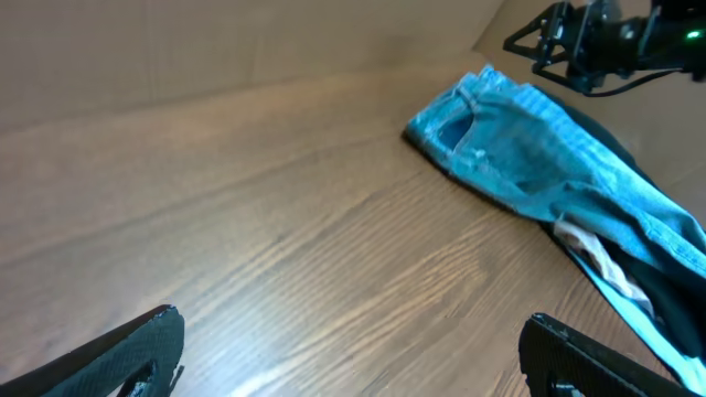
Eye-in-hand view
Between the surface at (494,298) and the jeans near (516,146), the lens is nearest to the surface at (494,298).
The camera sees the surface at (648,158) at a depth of 76.7 centimetres.
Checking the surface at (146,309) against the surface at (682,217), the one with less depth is the surface at (146,309).
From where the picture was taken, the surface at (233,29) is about 46.9 centimetres away.
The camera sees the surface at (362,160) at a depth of 56.2 centimetres.
